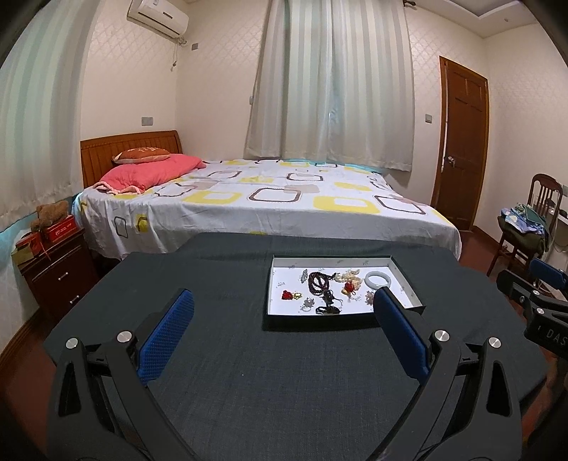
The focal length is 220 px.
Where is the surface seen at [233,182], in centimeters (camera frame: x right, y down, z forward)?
(-28.9, -26.4, 119.7)

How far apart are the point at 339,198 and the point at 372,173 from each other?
116.1 centimetres

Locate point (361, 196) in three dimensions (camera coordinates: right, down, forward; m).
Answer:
(0.361, -0.150, 0.969)

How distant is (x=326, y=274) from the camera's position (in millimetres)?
518

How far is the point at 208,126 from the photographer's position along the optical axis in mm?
2035

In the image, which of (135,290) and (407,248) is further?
(407,248)

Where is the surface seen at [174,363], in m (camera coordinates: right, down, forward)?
(-0.180, 0.222, 0.277)

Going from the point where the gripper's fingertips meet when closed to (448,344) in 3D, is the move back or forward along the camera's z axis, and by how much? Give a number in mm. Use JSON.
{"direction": "back", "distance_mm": 76}

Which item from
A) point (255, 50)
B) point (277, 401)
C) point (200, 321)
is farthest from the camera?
point (255, 50)

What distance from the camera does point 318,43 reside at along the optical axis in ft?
4.97

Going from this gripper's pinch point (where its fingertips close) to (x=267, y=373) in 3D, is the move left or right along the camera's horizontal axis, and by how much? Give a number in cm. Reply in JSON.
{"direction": "left", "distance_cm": 2.6}

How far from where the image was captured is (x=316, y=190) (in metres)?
1.03

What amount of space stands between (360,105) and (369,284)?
6.042ft

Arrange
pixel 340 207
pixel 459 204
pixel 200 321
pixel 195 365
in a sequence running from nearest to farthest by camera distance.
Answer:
pixel 195 365 < pixel 200 321 < pixel 340 207 < pixel 459 204

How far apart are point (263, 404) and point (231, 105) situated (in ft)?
7.65

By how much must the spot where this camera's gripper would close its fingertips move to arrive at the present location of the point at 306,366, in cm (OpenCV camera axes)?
(3.6, 18.4, 16.7)

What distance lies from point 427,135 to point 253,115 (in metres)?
1.81

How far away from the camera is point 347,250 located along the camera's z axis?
0.67 meters

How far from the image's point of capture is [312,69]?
1645 millimetres

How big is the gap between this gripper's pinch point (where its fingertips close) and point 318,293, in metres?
0.36

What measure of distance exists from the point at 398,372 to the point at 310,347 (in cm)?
16.3

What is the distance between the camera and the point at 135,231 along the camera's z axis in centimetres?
85.0

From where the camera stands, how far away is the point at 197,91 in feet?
6.15

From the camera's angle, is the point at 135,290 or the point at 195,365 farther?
the point at 135,290

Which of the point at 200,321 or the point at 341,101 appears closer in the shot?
the point at 200,321

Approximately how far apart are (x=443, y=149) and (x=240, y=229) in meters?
2.30

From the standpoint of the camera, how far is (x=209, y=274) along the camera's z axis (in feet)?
1.70
